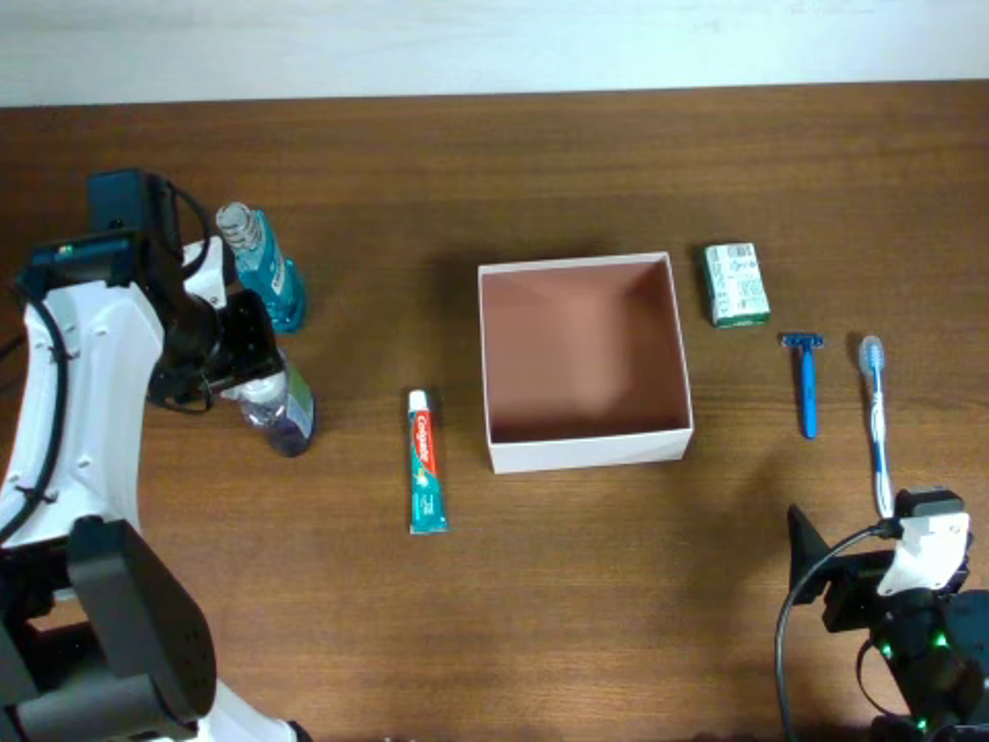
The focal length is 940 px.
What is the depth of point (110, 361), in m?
0.52
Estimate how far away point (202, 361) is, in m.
0.71
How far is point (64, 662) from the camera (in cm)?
46.2
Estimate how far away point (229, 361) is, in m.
0.74
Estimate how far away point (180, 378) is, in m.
0.74
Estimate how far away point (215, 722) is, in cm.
55.4
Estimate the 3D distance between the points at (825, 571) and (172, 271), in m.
0.52
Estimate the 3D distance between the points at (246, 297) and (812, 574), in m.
0.49
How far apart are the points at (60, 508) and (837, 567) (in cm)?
52.9
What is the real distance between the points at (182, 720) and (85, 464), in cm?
13.6
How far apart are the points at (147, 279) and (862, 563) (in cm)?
54.1
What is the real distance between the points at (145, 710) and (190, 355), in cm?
29.8
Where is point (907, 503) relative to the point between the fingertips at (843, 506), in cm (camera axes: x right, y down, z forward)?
5.1, -0.3, -1.0
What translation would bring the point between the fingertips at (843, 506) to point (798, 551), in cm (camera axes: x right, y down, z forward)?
-4.6, 3.3, -2.8
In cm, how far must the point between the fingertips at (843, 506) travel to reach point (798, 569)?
7.5
